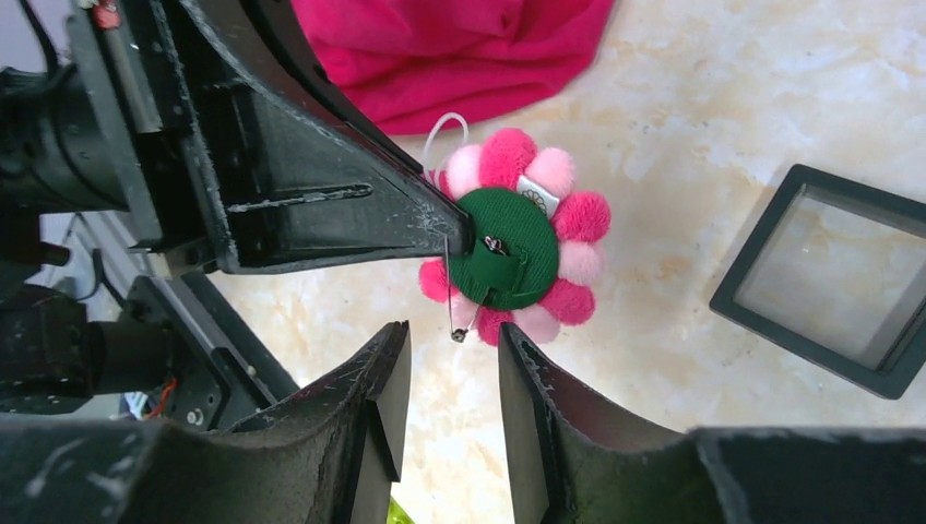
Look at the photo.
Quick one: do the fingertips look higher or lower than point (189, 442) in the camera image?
higher
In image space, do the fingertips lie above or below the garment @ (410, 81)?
below
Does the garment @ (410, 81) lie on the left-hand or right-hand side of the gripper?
left
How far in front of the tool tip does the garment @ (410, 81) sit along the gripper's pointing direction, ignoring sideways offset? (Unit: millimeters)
203
